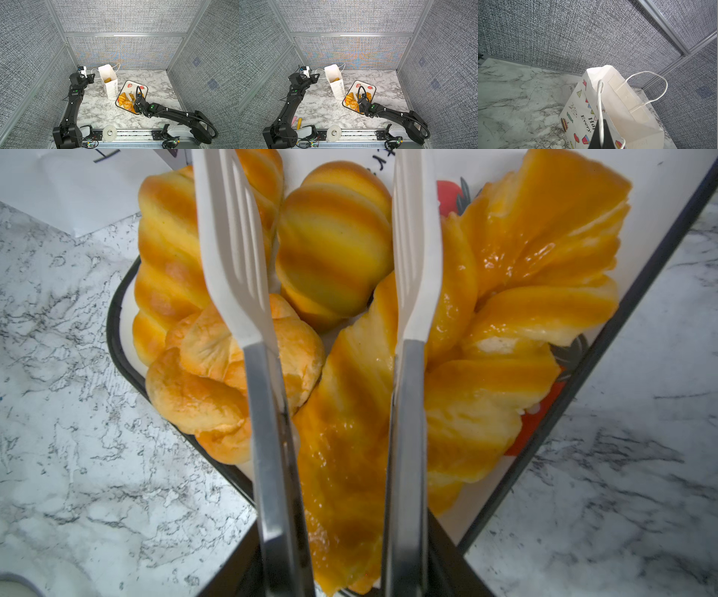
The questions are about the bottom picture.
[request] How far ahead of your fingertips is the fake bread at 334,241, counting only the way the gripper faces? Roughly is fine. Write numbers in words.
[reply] seven centimetres
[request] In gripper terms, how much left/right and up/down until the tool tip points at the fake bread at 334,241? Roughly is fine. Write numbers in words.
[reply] left zero centimetres, then up eight centimetres
